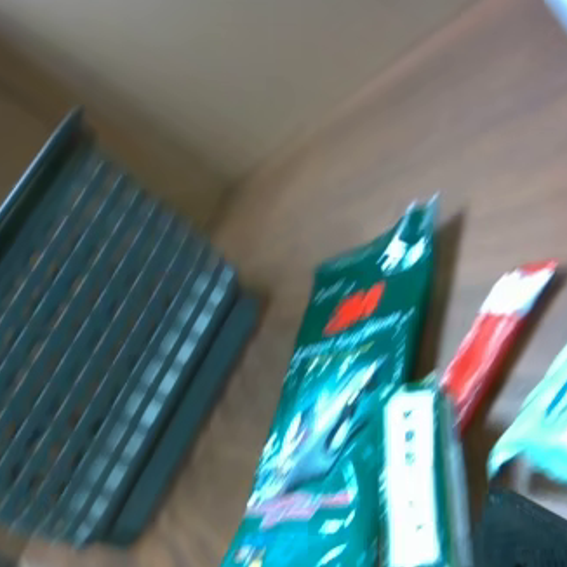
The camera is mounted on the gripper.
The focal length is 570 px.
Question: Suppose someone pokes the red stick sachet at (x=517, y=289) so it slides left in the picture; does it go toward the centre or away from the centre of the frame?
Answer: toward the centre

Question: Suppose the image is mirrored so that its top and bottom trade places. Is the red stick sachet at (x=517, y=289) then on the left or right side?
Answer: right

